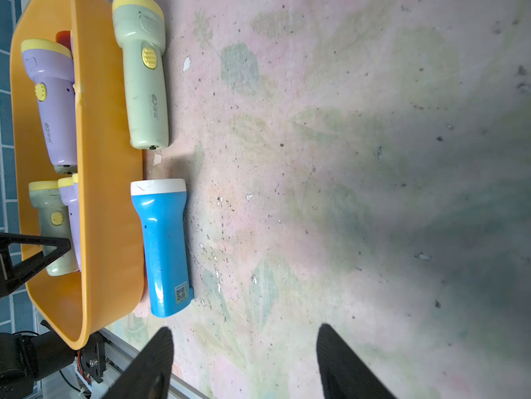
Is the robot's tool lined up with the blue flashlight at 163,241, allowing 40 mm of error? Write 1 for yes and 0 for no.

0

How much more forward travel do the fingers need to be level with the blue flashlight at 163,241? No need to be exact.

approximately 100 mm

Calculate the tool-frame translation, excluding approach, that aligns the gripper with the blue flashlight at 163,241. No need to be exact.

67 mm left, 26 mm down

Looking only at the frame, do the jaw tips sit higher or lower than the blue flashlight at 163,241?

lower

